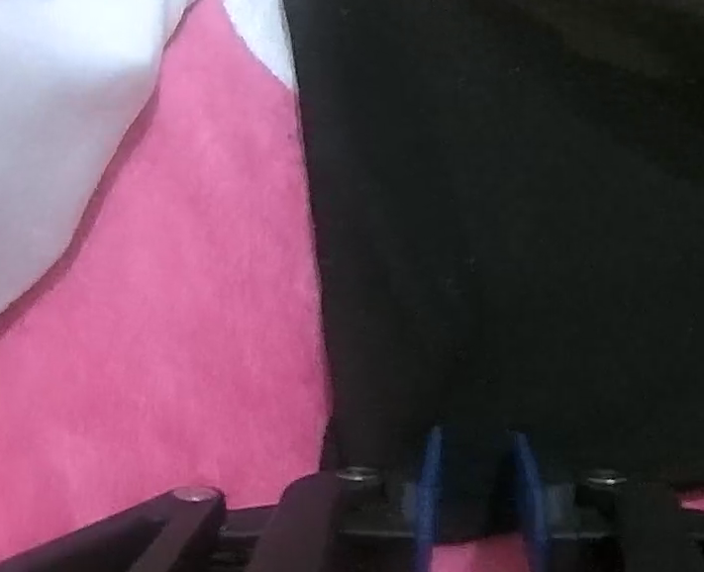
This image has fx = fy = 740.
Prompt: what depth is pixel x=357, y=302 at
Response: 0.174 m.

Prompt: Please report the distance between the lens and pixel x=160, y=321.
Response: 0.165 m.

Prompt: Given 0.07 m, is pixel x=126, y=481 nearer the camera than that? (Y/N)
Response: N.

Prompt: How far back from the lens is pixel x=676, y=135?
Response: 0.228 m.

Prompt: Please compare pixel x=446, y=484 and pixel x=378, y=54 and say which is nearer to the camera.
Response: Pixel x=446, y=484.

Prompt: What's the camera depth reading for pixel x=169, y=36?
Response: 0.216 m.

Prompt: What's the spatial distance between pixel x=446, y=484 and pixel x=357, y=302?
Response: 0.047 m.

